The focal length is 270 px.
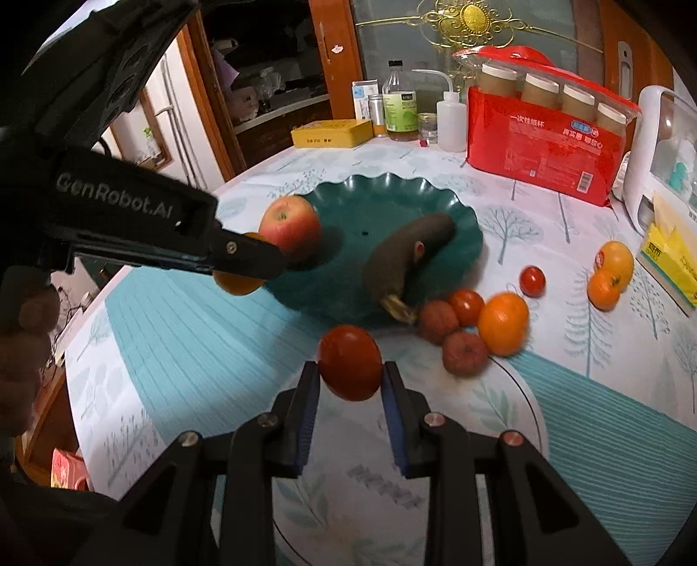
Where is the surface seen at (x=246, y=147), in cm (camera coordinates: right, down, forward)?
(-54.1, -80.2, 116.5)

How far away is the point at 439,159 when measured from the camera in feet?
1.405

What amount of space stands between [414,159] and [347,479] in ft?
1.617

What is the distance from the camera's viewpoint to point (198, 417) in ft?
0.589

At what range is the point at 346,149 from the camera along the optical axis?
0.516 metres

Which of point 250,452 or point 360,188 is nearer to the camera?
point 250,452

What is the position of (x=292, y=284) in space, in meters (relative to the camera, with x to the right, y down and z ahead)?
(-0.054, -0.014, 0.247)

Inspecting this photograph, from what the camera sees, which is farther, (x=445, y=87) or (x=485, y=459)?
(x=445, y=87)

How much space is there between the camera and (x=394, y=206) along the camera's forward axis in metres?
0.318

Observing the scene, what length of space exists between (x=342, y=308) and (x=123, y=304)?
1.149ft

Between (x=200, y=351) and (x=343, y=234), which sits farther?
(x=343, y=234)

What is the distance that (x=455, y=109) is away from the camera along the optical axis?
1.269 ft

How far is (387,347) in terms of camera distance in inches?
7.93

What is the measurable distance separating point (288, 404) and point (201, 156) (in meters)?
1.555

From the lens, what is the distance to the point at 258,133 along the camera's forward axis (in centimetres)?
118.6

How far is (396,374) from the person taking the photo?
0.107m

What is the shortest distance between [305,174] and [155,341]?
373mm

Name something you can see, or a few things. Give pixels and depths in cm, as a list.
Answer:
- tomato (350, 362): 11.3 cm
